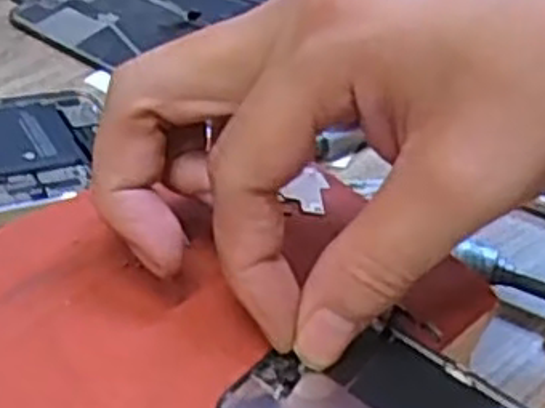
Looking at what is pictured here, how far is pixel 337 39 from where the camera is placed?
0.744 ft

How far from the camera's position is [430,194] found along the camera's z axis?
0.773 ft

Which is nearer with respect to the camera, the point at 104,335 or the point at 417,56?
the point at 417,56

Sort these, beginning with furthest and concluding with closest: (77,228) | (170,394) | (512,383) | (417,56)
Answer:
(512,383), (77,228), (170,394), (417,56)

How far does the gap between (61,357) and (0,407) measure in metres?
0.02

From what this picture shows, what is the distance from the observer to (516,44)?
227 mm

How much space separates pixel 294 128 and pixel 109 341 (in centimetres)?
7.9

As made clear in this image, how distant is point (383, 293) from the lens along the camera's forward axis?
253mm

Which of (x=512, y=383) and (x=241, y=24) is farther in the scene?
(x=512, y=383)

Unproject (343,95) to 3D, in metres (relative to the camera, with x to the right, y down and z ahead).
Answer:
(0.018, -0.027, 0.233)

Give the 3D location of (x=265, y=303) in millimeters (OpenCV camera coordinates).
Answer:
(-2, 26, 257)

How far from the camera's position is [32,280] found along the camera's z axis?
0.27 meters

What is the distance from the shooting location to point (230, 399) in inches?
9.95

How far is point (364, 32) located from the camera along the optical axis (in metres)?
0.22

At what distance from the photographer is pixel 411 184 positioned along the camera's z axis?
0.777 feet

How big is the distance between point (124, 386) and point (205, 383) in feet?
0.07

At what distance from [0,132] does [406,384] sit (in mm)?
197

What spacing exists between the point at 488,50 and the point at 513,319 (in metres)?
0.17

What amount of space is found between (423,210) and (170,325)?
0.263 feet

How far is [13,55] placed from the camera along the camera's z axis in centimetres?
43.6

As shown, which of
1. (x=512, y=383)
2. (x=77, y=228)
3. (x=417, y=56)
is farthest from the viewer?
(x=512, y=383)

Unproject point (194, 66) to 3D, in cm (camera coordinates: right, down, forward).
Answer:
(-2.1, -3.7, 25.3)
